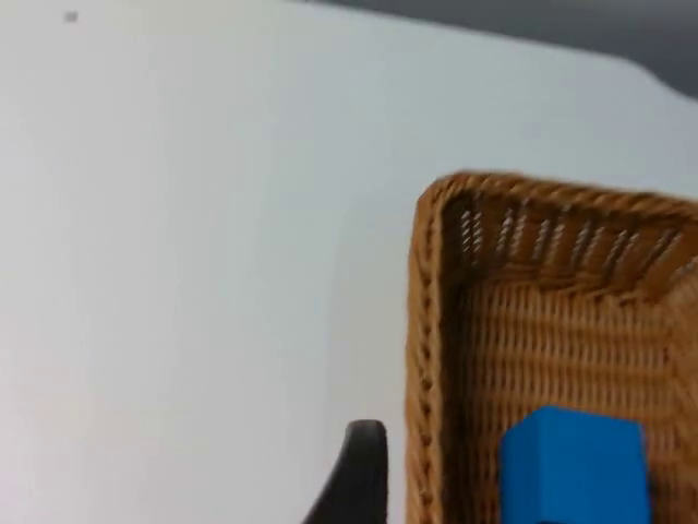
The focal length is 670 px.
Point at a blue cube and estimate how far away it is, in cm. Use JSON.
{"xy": [573, 467], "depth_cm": 32.1}
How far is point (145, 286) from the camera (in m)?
0.41
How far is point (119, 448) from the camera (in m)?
0.36
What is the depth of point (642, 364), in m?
0.42
